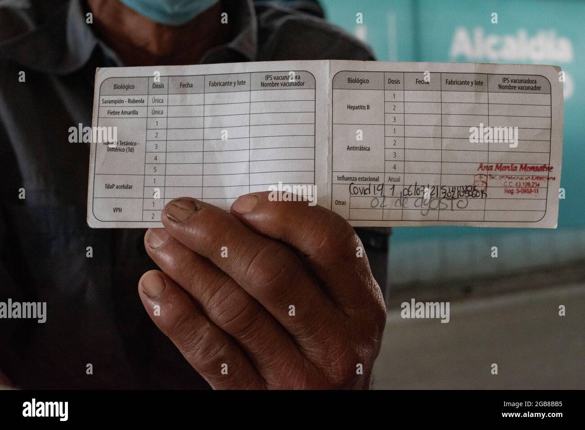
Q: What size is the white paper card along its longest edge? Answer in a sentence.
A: I'd say 17.5 cm.
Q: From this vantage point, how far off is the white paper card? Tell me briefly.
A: 18.2 cm.
